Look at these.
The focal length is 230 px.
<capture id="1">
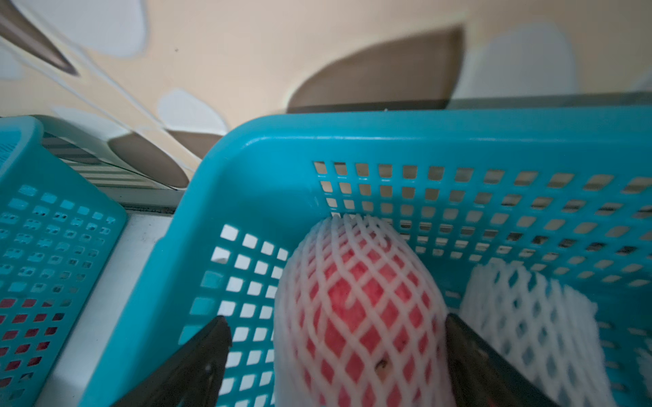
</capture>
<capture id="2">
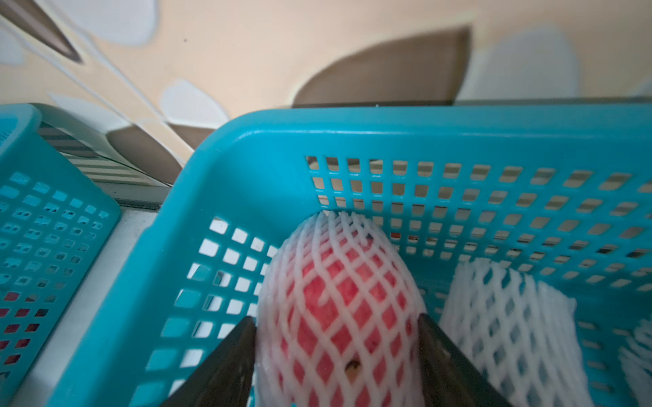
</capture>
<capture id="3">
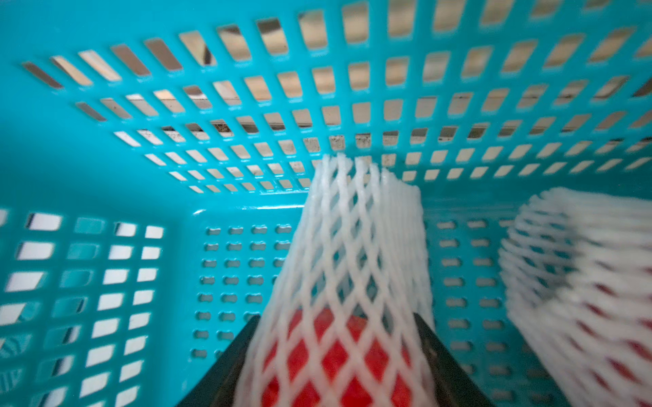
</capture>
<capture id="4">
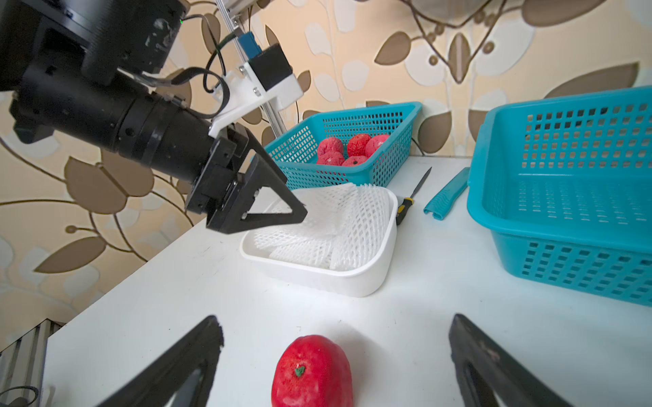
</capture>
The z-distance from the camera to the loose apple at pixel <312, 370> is 20 cm.
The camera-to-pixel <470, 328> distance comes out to 9 cm.
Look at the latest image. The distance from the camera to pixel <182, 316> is 39 cm.
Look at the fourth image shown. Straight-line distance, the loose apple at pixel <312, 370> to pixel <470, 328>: 16 cm.
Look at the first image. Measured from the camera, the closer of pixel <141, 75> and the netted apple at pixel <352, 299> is the netted apple at pixel <352, 299>.
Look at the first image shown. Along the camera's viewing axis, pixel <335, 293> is 9 cm out.
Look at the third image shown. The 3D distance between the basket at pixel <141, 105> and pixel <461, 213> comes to 15 cm.
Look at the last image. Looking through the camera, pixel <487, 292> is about 26 cm away.
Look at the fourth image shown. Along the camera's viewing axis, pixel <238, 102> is 21 cm out.
